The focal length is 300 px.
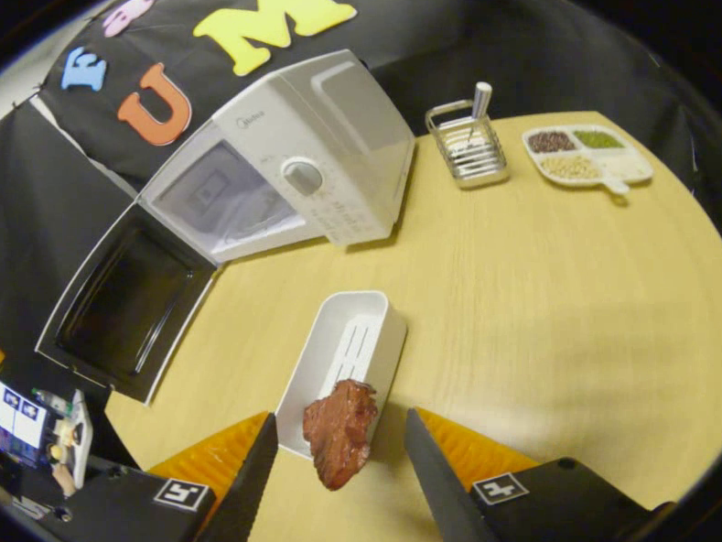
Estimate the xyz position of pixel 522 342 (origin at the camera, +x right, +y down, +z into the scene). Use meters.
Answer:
(0.122, 0.056, 0.187)

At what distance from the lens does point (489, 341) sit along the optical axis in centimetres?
20.2

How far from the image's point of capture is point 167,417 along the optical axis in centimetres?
32.3

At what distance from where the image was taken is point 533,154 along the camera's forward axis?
31.0 cm

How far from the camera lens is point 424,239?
0.319m

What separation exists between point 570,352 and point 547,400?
4.2 centimetres

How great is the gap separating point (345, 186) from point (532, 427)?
277mm

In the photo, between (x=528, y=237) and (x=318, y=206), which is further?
(x=318, y=206)

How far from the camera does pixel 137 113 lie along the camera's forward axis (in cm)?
60.6

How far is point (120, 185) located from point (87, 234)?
0.913ft

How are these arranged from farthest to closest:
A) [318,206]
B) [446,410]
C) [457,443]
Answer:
[318,206] > [446,410] > [457,443]

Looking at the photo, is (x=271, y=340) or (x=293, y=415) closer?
(x=293, y=415)

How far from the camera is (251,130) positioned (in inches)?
9.18

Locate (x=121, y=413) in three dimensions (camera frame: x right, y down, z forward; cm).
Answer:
(-54.9, 36.0, 42.3)

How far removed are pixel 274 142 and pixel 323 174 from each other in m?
0.059

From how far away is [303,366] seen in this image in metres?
0.224

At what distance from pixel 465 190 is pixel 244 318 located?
1.177ft

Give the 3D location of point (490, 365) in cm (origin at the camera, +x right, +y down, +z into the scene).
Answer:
(9.7, 7.5, 18.8)

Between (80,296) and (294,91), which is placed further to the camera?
(80,296)

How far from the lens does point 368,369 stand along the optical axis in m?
0.191

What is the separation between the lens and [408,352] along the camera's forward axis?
0.231 m

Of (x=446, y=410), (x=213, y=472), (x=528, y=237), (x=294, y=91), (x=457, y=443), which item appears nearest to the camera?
(x=213, y=472)

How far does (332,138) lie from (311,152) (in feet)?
0.083
